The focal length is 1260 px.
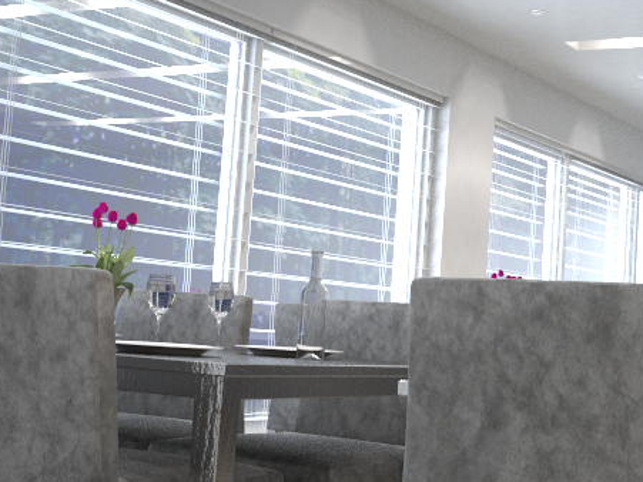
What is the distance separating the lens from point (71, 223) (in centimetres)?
523

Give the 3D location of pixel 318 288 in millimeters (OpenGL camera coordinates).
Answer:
(-4, -86, -2301)

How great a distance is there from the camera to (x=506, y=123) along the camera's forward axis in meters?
8.33

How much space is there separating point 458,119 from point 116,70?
9.27 feet

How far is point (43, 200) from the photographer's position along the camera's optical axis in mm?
5091

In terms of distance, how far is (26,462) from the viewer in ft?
6.20

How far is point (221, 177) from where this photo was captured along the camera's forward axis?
19.8 ft

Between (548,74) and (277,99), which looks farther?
(548,74)

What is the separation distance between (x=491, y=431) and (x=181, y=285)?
4.53m

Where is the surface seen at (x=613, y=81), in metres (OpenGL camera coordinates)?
(2.02, 1.10, -8.57)

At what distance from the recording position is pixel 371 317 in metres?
2.82

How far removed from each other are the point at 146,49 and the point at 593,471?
14.9ft

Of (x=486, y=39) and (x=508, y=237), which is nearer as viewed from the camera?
(x=486, y=39)

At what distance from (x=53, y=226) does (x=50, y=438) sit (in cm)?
336

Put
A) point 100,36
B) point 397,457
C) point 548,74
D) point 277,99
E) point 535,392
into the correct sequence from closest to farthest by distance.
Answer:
point 535,392, point 397,457, point 100,36, point 277,99, point 548,74

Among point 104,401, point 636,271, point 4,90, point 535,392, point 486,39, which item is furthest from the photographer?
point 636,271

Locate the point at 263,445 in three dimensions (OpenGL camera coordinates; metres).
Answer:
(-0.11, -0.40, -2.49)

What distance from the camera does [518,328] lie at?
1317 millimetres

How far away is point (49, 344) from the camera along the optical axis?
187cm

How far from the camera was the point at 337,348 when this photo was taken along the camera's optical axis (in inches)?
113

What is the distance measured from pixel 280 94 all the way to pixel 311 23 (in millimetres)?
393

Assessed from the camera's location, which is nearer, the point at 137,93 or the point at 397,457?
the point at 397,457

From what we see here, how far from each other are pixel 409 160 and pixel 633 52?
156 centimetres
